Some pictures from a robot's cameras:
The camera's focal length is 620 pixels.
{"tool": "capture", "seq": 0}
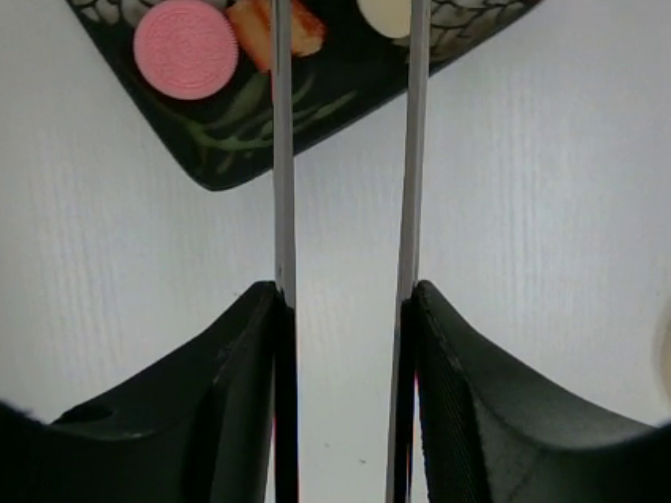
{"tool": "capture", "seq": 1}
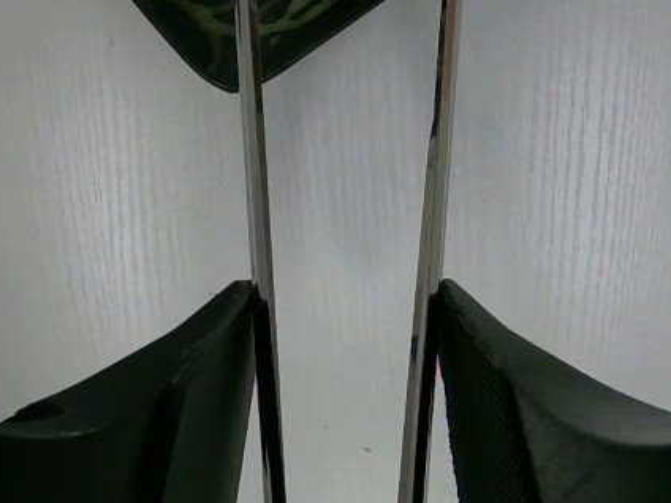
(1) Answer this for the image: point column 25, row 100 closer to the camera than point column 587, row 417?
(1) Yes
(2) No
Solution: 2
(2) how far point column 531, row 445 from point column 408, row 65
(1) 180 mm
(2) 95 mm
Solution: 1
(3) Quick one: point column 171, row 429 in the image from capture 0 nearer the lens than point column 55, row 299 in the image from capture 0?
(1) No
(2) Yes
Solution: 2
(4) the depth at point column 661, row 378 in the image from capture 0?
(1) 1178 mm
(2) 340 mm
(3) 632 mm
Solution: 2
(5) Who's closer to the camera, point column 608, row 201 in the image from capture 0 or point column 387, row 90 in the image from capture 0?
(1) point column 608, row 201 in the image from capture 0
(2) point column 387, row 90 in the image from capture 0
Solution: 2
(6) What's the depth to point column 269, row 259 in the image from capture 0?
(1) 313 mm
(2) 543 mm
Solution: 1
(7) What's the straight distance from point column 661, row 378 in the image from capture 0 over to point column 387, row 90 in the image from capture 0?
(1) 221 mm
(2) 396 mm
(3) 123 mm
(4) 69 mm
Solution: 1
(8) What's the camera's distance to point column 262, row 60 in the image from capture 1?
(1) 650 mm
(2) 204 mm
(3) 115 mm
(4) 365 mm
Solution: 2
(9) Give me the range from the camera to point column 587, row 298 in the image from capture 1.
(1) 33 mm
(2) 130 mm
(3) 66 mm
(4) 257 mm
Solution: 4
